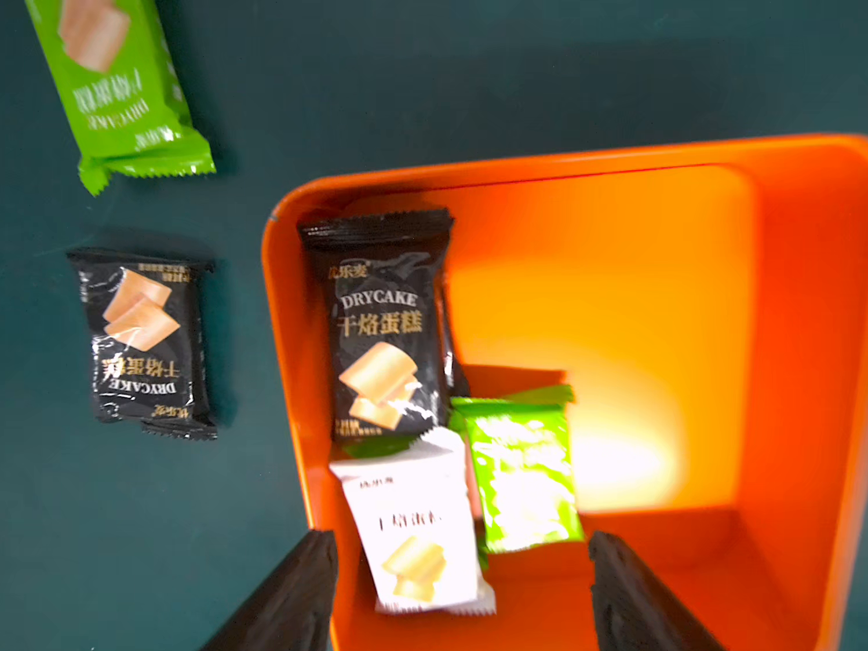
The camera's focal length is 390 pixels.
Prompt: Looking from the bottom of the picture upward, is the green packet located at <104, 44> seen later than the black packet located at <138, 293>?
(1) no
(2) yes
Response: 2

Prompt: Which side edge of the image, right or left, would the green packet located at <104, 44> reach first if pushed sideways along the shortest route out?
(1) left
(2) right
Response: 1

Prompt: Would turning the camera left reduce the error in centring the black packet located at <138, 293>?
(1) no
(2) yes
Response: 2

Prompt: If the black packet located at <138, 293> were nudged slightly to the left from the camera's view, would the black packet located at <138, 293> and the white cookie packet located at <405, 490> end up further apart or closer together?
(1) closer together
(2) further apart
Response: 2

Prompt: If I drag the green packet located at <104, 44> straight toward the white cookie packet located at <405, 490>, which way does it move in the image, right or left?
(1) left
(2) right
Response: 2

